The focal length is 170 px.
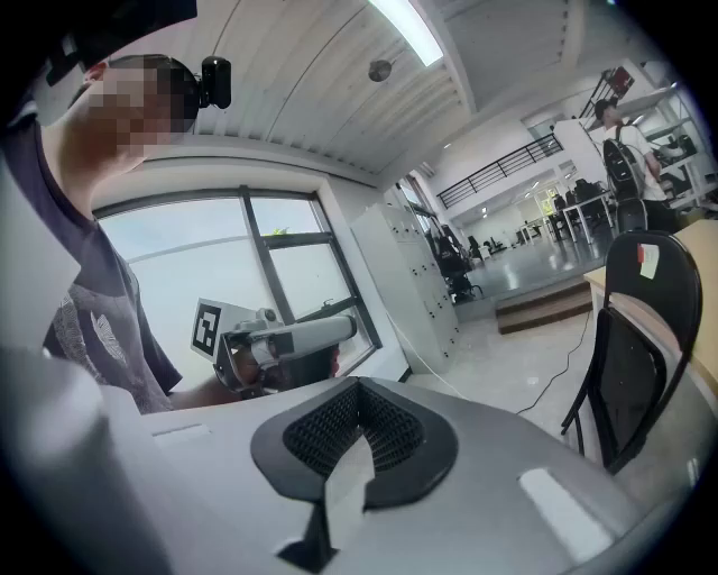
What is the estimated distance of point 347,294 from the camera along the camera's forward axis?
1.935m

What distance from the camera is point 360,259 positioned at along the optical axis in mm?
1846

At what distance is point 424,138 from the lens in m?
1.854

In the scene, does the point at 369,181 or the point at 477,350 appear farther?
the point at 369,181

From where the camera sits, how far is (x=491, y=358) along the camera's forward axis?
51.55 inches

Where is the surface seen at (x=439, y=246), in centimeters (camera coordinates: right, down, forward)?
(131.2, -71.5, 255.3)

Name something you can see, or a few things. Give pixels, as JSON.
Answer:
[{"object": "chair", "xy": [640, 348]}]

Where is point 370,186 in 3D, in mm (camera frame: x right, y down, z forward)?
(208, -1690, 2518)

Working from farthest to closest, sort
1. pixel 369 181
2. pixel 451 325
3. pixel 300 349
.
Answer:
pixel 369 181 > pixel 451 325 > pixel 300 349

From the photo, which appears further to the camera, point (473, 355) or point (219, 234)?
point (473, 355)

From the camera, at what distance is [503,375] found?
3.439 ft

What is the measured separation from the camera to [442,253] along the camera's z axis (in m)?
2.428

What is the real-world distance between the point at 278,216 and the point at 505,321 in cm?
280.1

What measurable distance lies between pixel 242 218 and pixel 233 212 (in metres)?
0.106

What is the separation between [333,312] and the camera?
1733mm

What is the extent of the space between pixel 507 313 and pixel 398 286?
1.483 metres

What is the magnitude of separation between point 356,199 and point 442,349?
208.8 centimetres

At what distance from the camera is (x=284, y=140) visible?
4.437 feet
